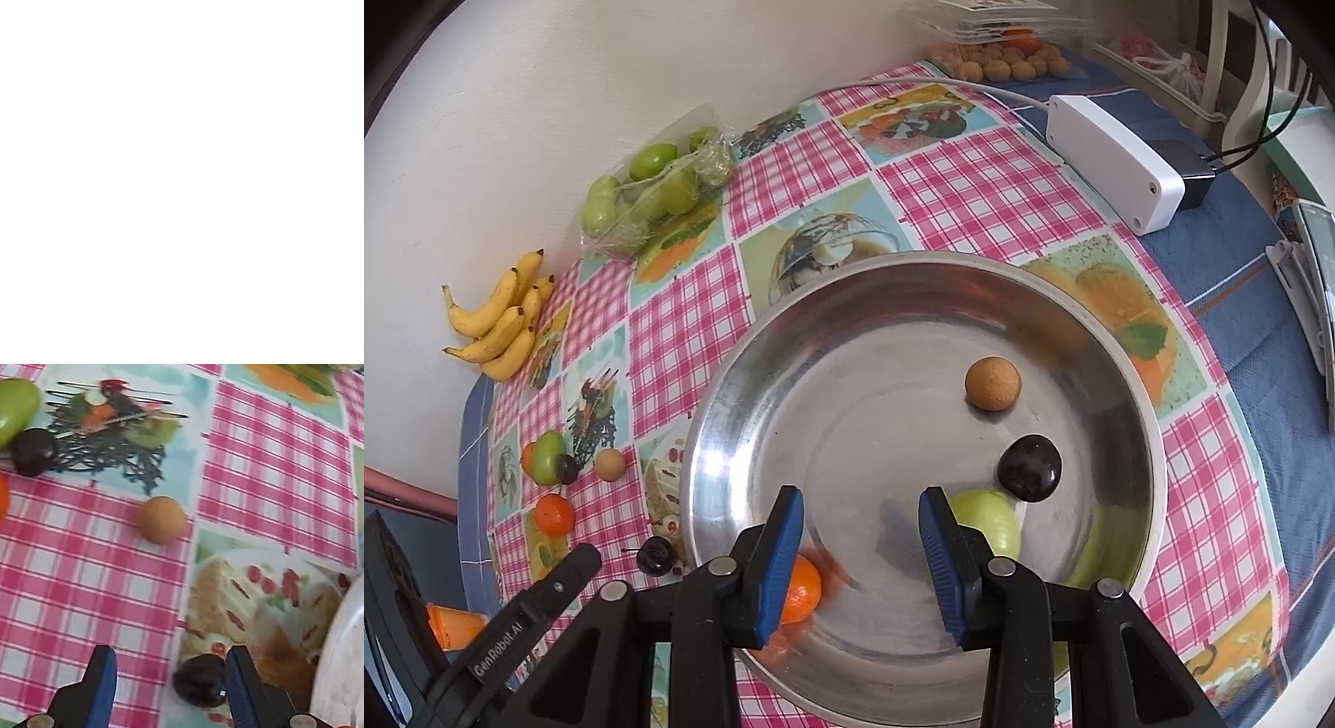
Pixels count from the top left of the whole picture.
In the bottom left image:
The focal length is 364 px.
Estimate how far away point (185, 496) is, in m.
0.214
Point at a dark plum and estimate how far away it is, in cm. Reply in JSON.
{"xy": [199, 680], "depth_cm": 16.1}
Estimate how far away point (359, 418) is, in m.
0.291
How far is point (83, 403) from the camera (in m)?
0.217
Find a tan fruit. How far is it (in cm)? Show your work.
Pixel: (162, 519)
Opposite edges: (138, 532), (183, 509)
Apparent span = √((183 − 138)² + (532 − 509)²) = 51 px
Real span ≈ 2.6 cm
Depth = focal length × real span / apparent span = 364 × 2.6 / 51 = 18.6 cm
